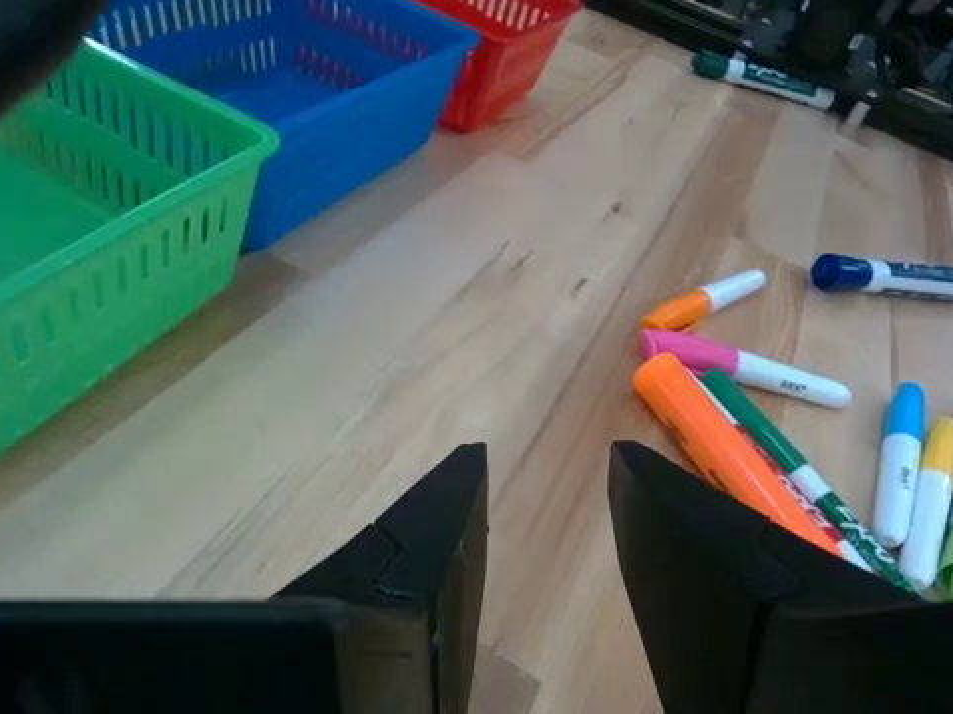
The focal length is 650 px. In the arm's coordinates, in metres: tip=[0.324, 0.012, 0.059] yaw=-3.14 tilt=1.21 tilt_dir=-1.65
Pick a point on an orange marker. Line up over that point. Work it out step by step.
Orange marker: at (723, 454)
Where the gripper would land: (476, 651)
Error right in the picture ≈ 0.074 m
Error up in the picture ≈ 0.064 m
Picture right, in the arm's axes = (cos(yaw), sin(yaw)) = (cos(-3.14), sin(-3.14)) = (-1.000, -0.002)
Picture up, in the arm's axes = (-sin(yaw), cos(yaw)) = (0.002, -1.000)
Move = error right × picture right + error up × picture up = 0.074 × (-1.000, -0.002) + 0.064 × (0.002, -1.000) = (-0.074, -0.064) m
New position = tip + move = (0.324, 0.012) + (-0.074, -0.064) = (0.250, -0.052) m
Distance to move = √((-0.074)² + (-0.064)²) = 0.098 m
Lined up before moving (within 0.02 m)? 0.098 ≥ 0.02, so no
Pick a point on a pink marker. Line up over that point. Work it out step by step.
Pink marker: at (705, 355)
Where the gripper would land: (476, 651)
Error right in the picture ≈ 0.081 m
Error up in the picture ≈ 0.114 m
Picture right, in the arm's axes = (cos(yaw), sin(yaw)) = (cos(-3.14), sin(-3.14)) = (-1.000, -0.002)
Picture up, in the arm's axes = (-sin(yaw), cos(yaw)) = (0.002, -1.000)
Move = error right × picture right + error up × picture up = 0.081 × (-1.000, -0.002) + 0.114 × (0.002, -1.000) = (-0.081, -0.114) m
New position = tip + move = (0.324, 0.012) + (-0.081, -0.114) = (0.243, -0.102) m
Distance to move = √((-0.081)² + (-0.114)²) = 0.140 m
Lined up before moving (within 0.02 m)? 0.140 ≥ 0.02, so no
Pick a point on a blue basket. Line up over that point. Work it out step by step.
Blue basket: at (335, 66)
Where the gripper would land: (476, 651)
Error right in the picture ≈ -0.088 m
Error up in the picture ≈ 0.268 m
Picture right, in the arm's axes = (cos(yaw), sin(yaw)) = (cos(-3.14), sin(-3.14)) = (-1.000, -0.002)
Picture up, in the arm's axes = (-sin(yaw), cos(yaw)) = (0.002, -1.000)
Move = error right × picture right + error up × picture up = -0.088 × (-1.000, -0.002) + 0.268 × (0.002, -1.000) = (0.089, -0.268) m
New position = tip + move = (0.324, 0.012) + (0.089, -0.268) = (0.413, -0.256) m
Distance to move = √(0.089² + (-0.268)²) = 0.282 m
Lined up before moving (within 0.02 m)? 0.282 ≥ 0.02, so no
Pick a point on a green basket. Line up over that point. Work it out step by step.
Green basket: at (46, 233)
Where the gripper would land: (476, 651)
Error right in the picture ≈ -0.150 m
Error up in the picture ≈ 0.113 m
Picture right, in the arm's axes = (cos(yaw), sin(yaw)) = (cos(-3.14), sin(-3.14)) = (-1.000, -0.002)
Picture up, in the arm's axes = (-sin(yaw), cos(yaw)) = (0.002, -1.000)
Move = error right × picture right + error up × picture up = -0.150 × (-1.000, -0.002) + 0.113 × (0.002, -1.000) = (0.150, -0.113) m
New position = tip + move = (0.324, 0.012) + (0.150, -0.113) = (0.474, -0.101) m
Distance to move = √(0.150² + (-0.113)²) = 0.188 m
Lined up before moving (within 0.02 m)? 0.188 ≥ 0.02, so no
